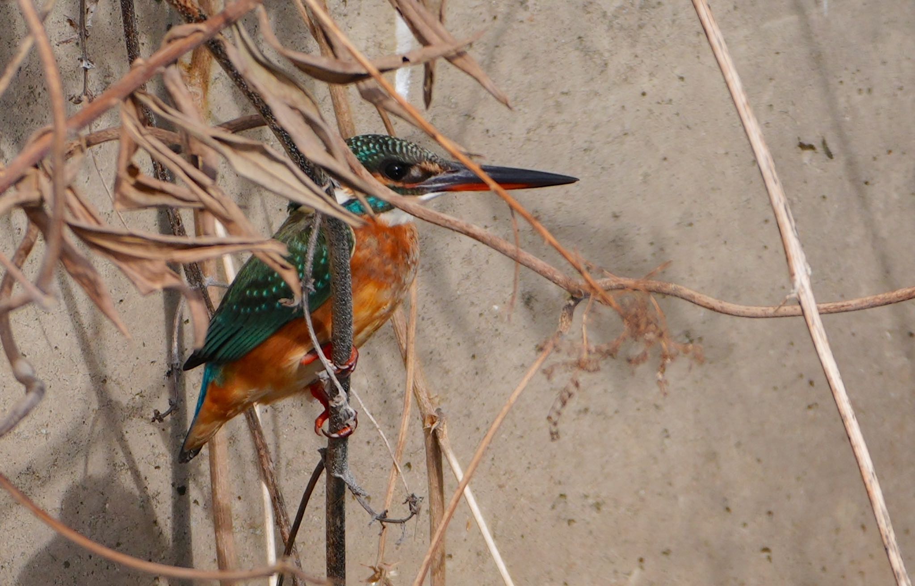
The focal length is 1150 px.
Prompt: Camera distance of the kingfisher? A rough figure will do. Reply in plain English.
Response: The kingfisher lies at roughly 34 cm from the camera.

